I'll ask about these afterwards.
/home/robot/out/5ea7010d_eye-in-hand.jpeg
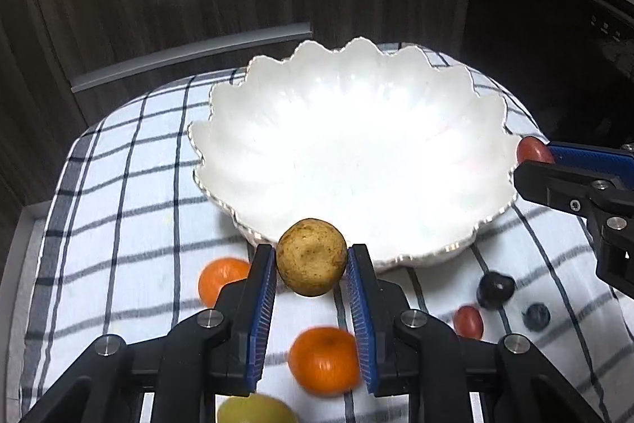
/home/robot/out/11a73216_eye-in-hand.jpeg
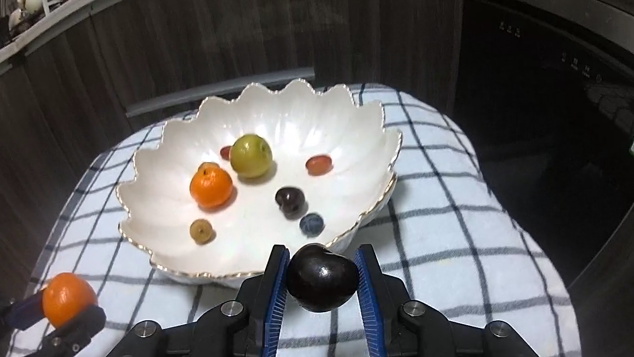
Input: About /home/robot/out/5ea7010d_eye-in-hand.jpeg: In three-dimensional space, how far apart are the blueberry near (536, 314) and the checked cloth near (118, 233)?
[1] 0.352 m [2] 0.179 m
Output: 1
